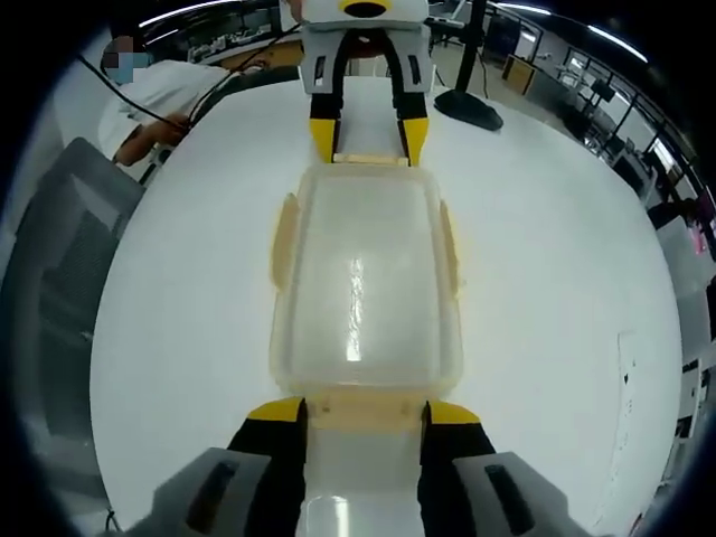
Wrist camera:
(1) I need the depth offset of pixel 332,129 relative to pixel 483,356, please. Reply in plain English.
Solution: Pixel 332,129 is farther from the camera than pixel 483,356 by 0.023m.
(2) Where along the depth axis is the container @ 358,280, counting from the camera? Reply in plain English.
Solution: The scene depth at the container @ 358,280 is 0.143m.
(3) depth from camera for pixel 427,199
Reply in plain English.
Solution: Judging by eye, pixel 427,199 is 0.174m from the camera.
